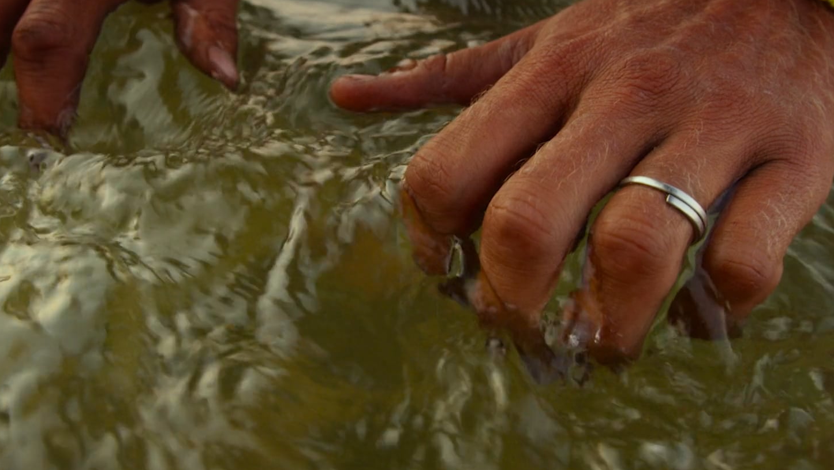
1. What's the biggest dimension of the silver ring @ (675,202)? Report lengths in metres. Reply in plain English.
From one end to the other, the silver ring @ (675,202) is roughly 0.021 metres.
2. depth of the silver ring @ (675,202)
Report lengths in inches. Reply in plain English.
The silver ring @ (675,202) appears at a camera distance of 9.8 inches.
